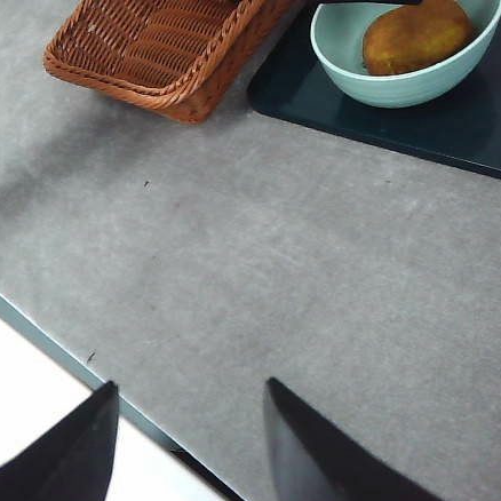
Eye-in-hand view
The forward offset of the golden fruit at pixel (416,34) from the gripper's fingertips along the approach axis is 0.271 metres.
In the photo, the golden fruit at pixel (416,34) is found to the right of the gripper.
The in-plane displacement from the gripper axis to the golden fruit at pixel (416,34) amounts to 0.150 metres right and 0.095 metres up.
